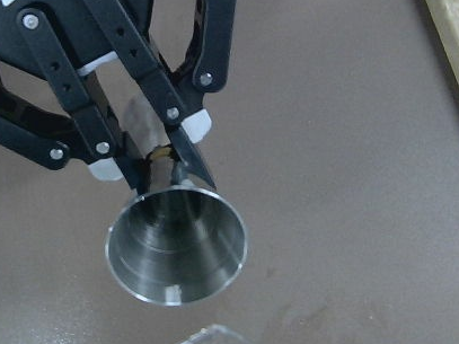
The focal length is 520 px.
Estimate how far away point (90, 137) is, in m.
0.17
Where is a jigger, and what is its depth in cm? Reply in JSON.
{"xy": [176, 246], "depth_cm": 19.4}
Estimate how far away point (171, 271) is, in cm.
19.0
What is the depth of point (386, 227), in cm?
33.6
